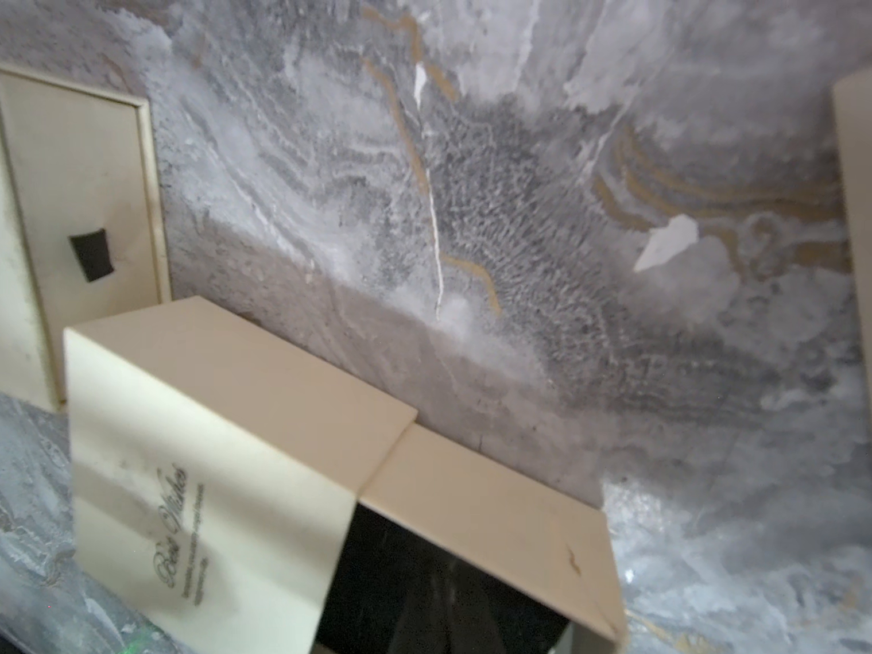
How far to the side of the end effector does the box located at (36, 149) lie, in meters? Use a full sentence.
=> The side offset from the fingertips to the box located at (36, 149) works out to 0.099 meters left.
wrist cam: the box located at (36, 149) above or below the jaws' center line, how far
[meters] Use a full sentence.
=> In the wrist view, the vertical jog that puts the tool tip in line with the box located at (36, 149) is 0.085 meters up.
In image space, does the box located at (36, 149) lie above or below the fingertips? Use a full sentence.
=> The box located at (36, 149) appears above the fingertips in the photo.
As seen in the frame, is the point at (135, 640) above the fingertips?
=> No.
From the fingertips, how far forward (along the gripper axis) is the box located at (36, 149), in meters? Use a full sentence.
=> The approach-axis offset between the TCP and the box located at (36, 149) is 0.038 meters.
